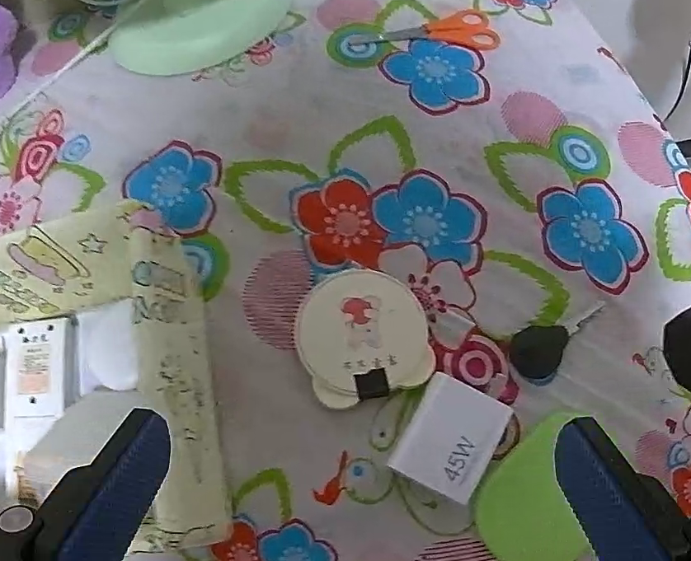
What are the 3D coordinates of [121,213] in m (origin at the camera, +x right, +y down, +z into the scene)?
(-0.105, -0.031, 0.219)

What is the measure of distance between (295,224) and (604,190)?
0.218 m

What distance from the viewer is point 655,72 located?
80.6 cm

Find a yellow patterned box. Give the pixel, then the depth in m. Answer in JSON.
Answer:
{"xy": [181, 359], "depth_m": 0.221}

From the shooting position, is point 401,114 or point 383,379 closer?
point 383,379

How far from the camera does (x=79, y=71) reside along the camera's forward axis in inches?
15.61

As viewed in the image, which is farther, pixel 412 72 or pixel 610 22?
pixel 610 22

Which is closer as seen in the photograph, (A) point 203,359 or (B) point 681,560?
(B) point 681,560

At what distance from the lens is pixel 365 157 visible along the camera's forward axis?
34.0 centimetres

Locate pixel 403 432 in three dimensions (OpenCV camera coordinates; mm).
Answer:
(32, 83, 268)

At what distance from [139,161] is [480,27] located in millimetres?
305

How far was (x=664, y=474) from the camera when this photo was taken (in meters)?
0.247

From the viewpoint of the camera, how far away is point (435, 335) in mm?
290

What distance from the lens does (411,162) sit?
0.337 m

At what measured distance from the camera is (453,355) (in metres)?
0.284

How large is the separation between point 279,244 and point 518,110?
8.10 inches

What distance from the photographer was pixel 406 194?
0.328 meters

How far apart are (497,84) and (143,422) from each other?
0.360 m
